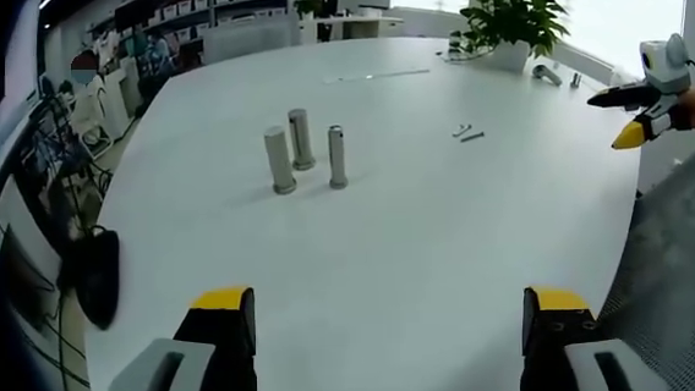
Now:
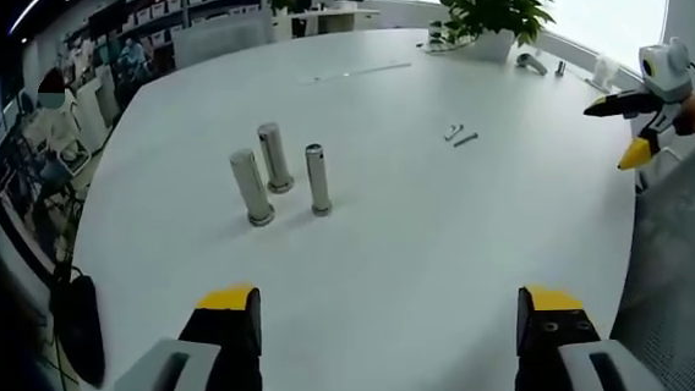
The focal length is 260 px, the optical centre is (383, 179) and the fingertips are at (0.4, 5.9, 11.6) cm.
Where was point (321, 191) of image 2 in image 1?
[339, 167]
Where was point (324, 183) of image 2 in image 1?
[342, 161]
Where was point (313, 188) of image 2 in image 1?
[333, 164]
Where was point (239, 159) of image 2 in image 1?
[272, 133]
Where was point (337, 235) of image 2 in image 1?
[350, 205]
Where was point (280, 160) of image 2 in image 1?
[306, 141]
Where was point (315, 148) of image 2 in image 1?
[336, 128]
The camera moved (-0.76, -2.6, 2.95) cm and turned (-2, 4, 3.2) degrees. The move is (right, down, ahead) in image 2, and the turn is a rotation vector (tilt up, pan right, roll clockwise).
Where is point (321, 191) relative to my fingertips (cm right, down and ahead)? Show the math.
Same point in image 1: (339, 167)
Lens distortion: small
With the camera's turn undone = (339, 167) rotated by (2, -4, -3.2) degrees = (319, 161)
Disparity in y = 161 - 191 = -30 px
Pixels from centre = 161 - 179 = -18 px
Depth = (focal length * move down - pixels from centre * move ahead) / disparity = (260 * (-2.6) - (-18) * 2.95) / (-30) = (-676 - (-53.1)) / (-30) = -622.9 / (-30) = 20.8 cm
Right of the camera: about -5.1 cm
Down from the camera: about 1.1 cm
From the fingertips = (right, down, depth) - fingertips = (-5.1, 1.1, 20.8) - (0.4, 5.9, 11.6) = (-5.5, -4.8, 9.2) cm
If I closed now, would that point be between the fingertips? no
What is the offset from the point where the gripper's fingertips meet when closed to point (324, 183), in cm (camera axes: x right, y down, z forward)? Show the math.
Same point in image 1: (342, 161)
Lens distortion: small
With the camera's turn undone = (342, 161) rotated by (2, -4, -3.2) degrees = (322, 154)
Disparity in y = 154 - 183 = -29 px
Pixels from centre = 154 - 179 = -25 px
Depth = (focal length * move down - pixels from centre * move ahead) / disparity = (260 * (-2.6) - (-25) * 2.95) / (-29) = (-676 - (-73.75)) / (-29) = -602.25 / (-29) = 20.8 cm
Right of the camera = (x - centre x) * depth / focal length = (324 - 383) * 20.8 / 260 = -4.7 cm
Down from the camera = (y - centre y) * depth / focal length = (183 - 179) * 20.8 / 260 = 0.3 cm
From the fingertips = (right, down, depth) - fingertips = (-4.7, 0.3, 20.8) - (0.4, 5.9, 11.6) = (-5.1, -5.6, 9.2) cm
If I closed now, would that point be between the fingertips? no
